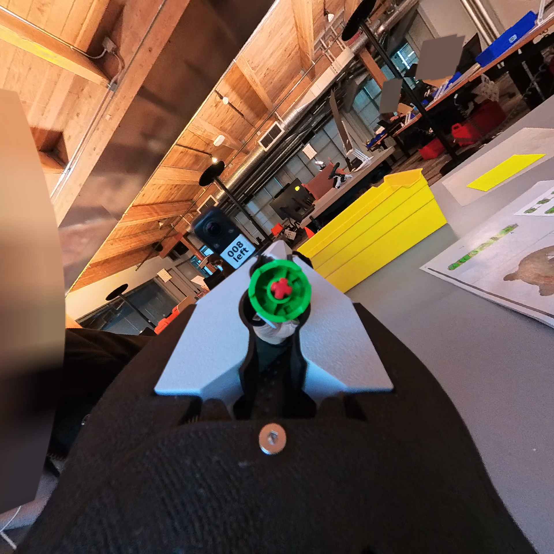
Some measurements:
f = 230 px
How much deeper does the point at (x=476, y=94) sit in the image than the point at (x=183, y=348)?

287.0 cm, approximately.

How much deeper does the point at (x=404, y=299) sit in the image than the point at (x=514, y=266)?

8.5 cm, approximately.

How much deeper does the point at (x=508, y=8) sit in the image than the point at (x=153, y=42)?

199.9 cm, approximately.

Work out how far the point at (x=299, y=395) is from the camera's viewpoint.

30.1 cm, roughly.

